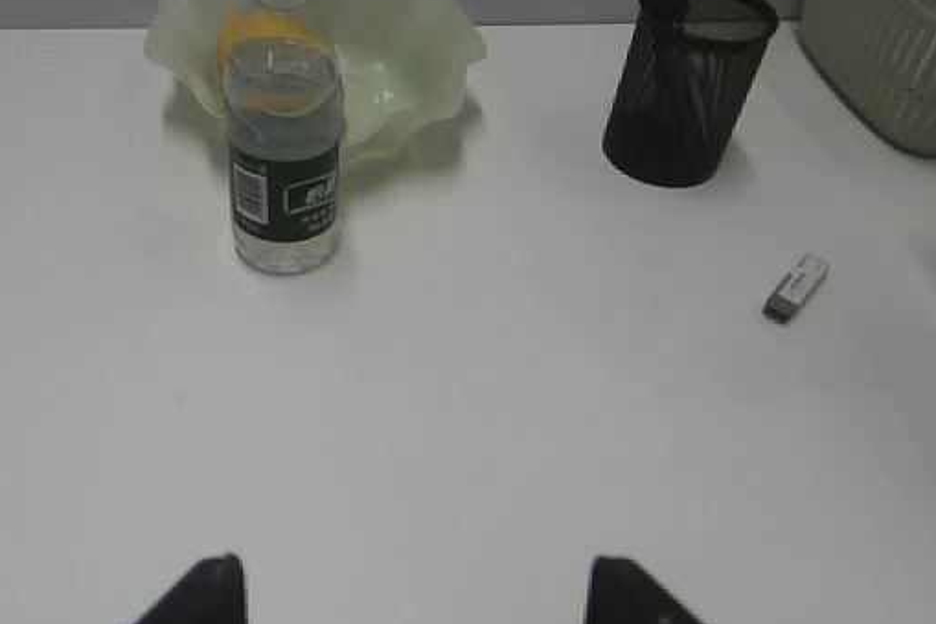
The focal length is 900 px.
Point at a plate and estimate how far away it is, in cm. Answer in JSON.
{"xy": [412, 72], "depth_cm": 63.5}
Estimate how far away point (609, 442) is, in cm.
44.3
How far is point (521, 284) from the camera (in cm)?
51.5
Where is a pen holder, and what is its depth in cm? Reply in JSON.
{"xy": [670, 91], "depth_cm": 54.3}
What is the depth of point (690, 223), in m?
0.563
